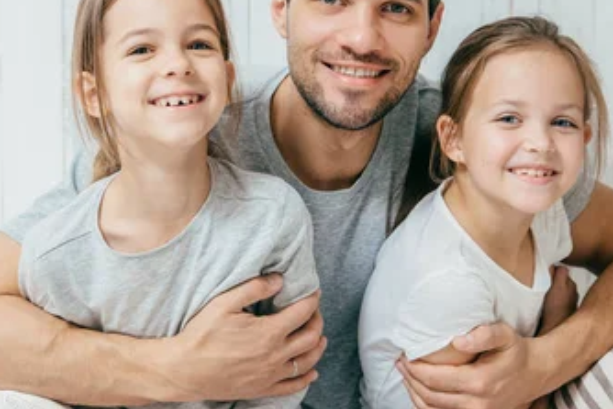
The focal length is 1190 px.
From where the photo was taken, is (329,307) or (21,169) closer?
(329,307)

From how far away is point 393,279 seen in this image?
1718mm

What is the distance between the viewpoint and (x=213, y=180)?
5.42ft

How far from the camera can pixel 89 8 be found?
5.24ft

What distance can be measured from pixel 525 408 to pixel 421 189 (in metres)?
0.38

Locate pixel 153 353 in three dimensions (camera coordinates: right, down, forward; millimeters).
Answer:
(-204, 198, 1581)

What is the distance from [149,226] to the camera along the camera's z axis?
1607mm

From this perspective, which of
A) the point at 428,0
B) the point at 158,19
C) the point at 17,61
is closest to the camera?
the point at 158,19

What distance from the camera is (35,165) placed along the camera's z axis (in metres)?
2.21

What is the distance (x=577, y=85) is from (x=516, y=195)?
0.59 ft

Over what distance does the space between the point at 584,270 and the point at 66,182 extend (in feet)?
3.42

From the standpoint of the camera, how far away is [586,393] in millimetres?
1695

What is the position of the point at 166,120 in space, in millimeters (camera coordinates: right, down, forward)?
(-180, -108, 1524)

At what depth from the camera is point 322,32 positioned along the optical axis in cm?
175

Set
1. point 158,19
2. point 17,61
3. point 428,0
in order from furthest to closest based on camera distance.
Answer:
point 17,61
point 428,0
point 158,19

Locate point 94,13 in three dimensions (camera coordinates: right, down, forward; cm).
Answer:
(-28, -26, 159)

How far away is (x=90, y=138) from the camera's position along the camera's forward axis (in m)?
1.77

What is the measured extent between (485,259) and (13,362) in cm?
67

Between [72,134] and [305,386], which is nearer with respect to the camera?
[305,386]

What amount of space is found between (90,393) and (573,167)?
0.73m

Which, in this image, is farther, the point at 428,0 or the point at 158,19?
the point at 428,0

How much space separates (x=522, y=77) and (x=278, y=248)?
1.34ft

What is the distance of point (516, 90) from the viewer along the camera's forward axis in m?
1.66
